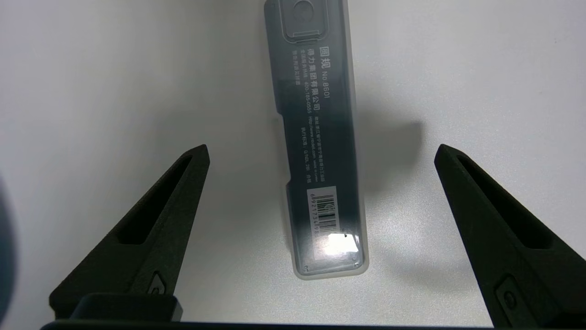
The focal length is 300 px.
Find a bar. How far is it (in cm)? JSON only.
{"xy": [320, 137], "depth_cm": 13.0}
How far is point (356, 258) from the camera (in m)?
0.139
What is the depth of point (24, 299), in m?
0.159
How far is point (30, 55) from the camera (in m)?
0.138
